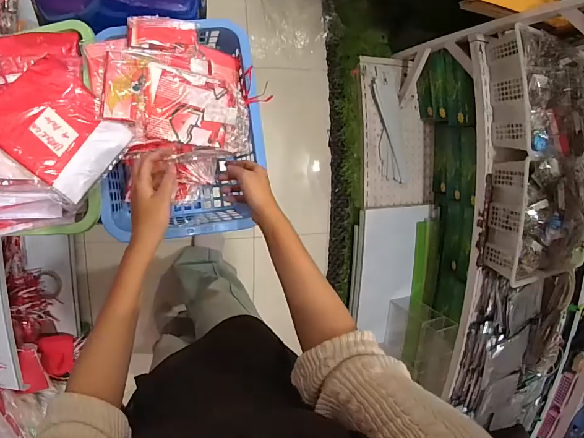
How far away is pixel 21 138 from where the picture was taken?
497 mm

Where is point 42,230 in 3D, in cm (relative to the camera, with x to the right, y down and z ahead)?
(-44.7, 3.2, 58.6)

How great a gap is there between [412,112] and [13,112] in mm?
1329

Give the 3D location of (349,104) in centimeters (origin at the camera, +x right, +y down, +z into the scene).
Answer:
(22.2, -40.1, 133.2)

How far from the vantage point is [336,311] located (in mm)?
467

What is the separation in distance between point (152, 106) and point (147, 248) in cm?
29.5

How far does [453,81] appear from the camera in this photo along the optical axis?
115.4 cm

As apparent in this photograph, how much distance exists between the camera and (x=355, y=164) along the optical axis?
1.38 metres

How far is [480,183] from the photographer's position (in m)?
1.05

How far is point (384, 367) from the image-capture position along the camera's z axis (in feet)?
1.24

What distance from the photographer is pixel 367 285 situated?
1.38 metres

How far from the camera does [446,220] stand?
1408 mm

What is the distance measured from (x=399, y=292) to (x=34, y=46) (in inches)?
55.00

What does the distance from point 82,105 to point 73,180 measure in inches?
5.17

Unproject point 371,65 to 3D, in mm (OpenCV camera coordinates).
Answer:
(319, -545, 1314)

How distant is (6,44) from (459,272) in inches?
62.11

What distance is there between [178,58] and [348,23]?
902 millimetres

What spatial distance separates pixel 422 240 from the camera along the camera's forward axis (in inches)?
55.96
